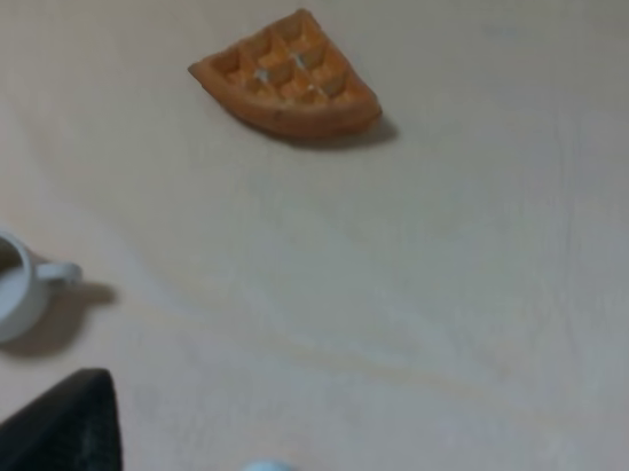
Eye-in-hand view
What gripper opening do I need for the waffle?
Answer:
Something like 7.0 cm.
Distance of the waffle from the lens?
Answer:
I'd say 41.3 cm.
